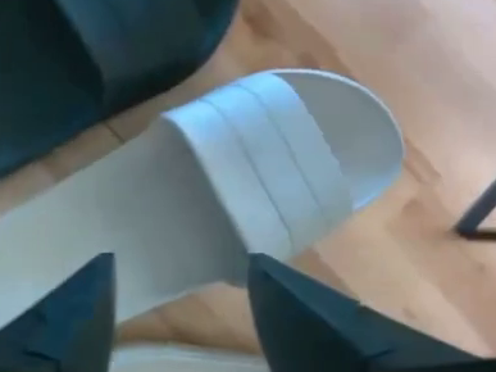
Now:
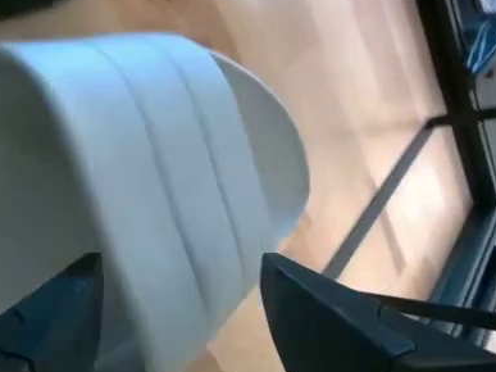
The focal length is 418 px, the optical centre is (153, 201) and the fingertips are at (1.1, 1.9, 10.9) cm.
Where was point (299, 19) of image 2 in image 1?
[402, 7]
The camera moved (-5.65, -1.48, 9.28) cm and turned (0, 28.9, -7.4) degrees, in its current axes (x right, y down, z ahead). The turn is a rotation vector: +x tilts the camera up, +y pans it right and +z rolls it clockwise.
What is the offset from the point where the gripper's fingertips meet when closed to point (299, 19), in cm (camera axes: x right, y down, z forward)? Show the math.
Match in image 1: (402, 7)
Lens distortion: small
Without the rotation = (402, 7) rotated by (0, -28.9, 7.4) degrees = (186, 52)
Disparity in x = 186 - 299 = -113 px
Pixels from centre = 186 - 153 = 33 px
Depth = (focal length × move right - pixels from centre × move ahead) / disparity = (418 × (-5.65) - 33 × 9.28) / (-113) = (-2361.7 - 306.24) / (-113) = -2667.94 / (-113) = 23.6 cm
Right of the camera = (x - centre x) × depth / focal length = (299 - 153) × 23.6 / 418 = 8.2 cm
Down from the camera = (y - centre y) × depth / focal length = (19 - 201) × 23.6 / 418 = -10.3 cm
Offset = (right, down, depth) - fingertips = (8.2, -10.3, 23.6) - (1.1, 1.9, 10.9) = (7.1, -12.2, 12.7) cm
If I closed now, would that point be between the fingertips? no
